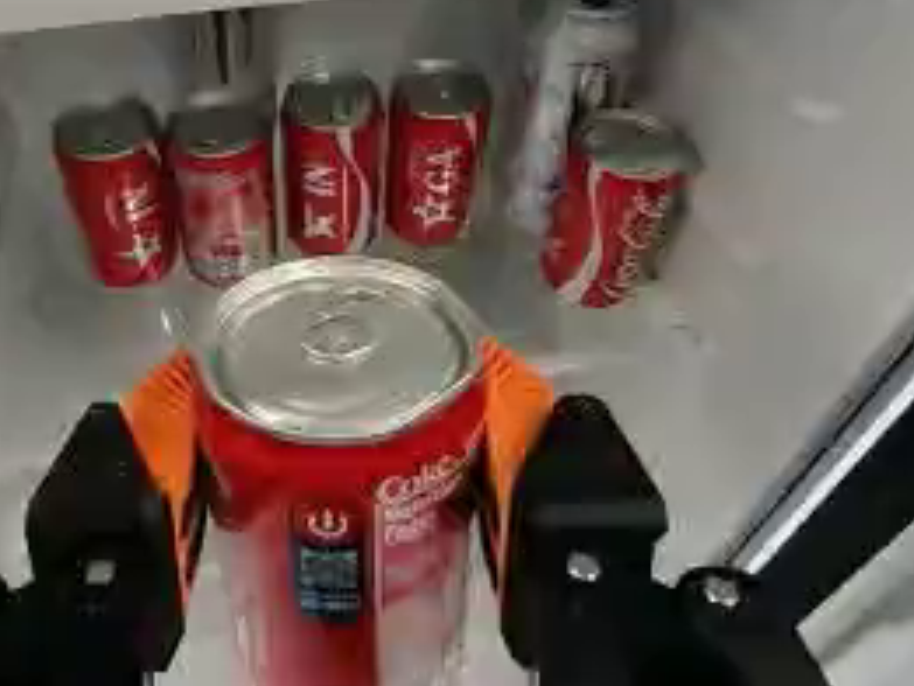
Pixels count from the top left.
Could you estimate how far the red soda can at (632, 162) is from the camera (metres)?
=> Roughly 0.421 metres from the viewpoint.
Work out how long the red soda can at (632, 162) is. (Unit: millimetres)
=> Maybe 106 millimetres.
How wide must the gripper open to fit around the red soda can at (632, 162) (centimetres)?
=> I'd put it at 6.0 centimetres.
